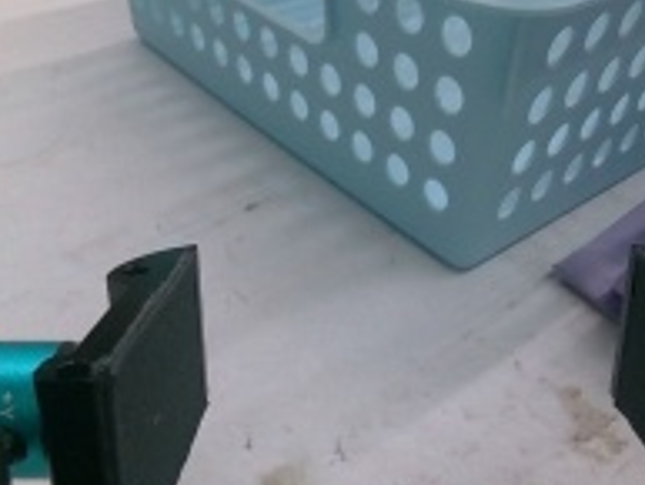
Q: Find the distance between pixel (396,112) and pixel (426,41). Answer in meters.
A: ~0.026 meters
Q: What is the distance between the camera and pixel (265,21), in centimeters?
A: ~22.9 centimeters
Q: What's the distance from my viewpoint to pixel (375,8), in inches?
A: ~7.3 inches
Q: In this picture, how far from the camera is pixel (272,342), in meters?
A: ~0.190 meters
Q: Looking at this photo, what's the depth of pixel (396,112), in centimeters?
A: ~20.1 centimeters
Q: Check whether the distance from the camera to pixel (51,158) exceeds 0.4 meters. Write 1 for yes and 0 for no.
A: 0
